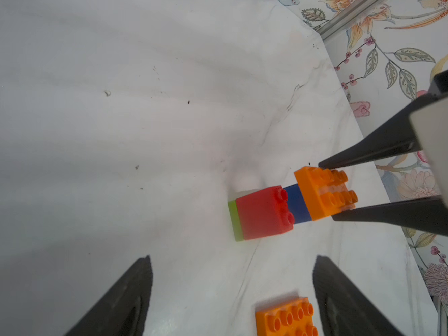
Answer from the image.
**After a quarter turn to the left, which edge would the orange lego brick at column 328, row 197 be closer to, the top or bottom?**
top

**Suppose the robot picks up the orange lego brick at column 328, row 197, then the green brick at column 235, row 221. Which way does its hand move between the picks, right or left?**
left

